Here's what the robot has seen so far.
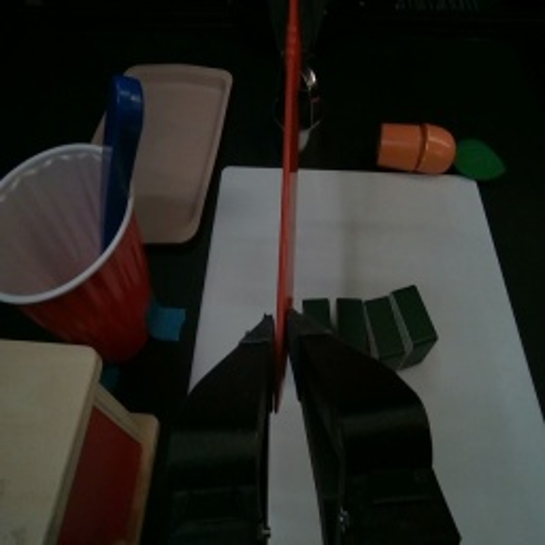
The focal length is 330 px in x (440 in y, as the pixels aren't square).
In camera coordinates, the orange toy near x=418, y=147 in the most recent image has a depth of 0.329 metres.
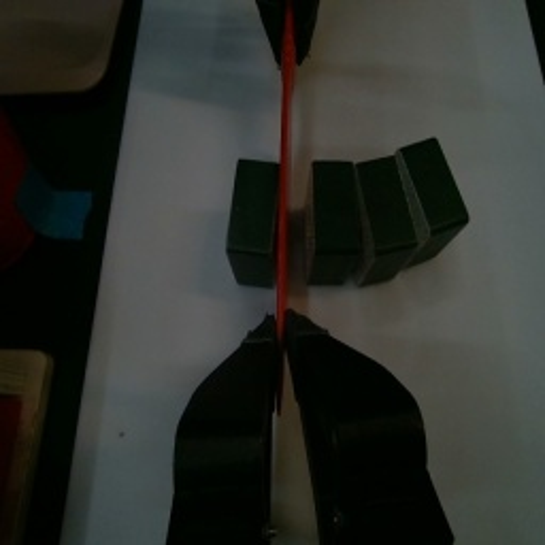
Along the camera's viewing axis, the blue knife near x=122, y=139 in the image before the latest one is 0.173 metres out.
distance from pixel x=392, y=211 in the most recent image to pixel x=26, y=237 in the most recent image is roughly 0.188 metres
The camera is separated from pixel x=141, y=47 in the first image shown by 0.490 metres.
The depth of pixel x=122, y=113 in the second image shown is 0.207 metres.
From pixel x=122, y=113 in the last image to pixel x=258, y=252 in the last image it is 0.132 metres.
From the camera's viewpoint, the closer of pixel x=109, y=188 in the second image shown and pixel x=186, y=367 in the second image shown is pixel x=186, y=367 in the second image shown.
